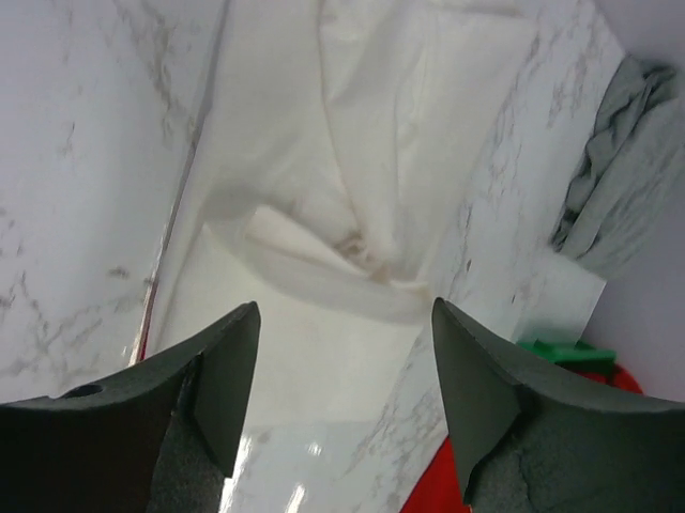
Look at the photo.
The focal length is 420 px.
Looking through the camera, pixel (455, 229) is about 17.7 inches away.
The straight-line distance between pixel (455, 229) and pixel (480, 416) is 14.6 inches.
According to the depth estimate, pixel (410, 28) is 13.1 inches from the camera.
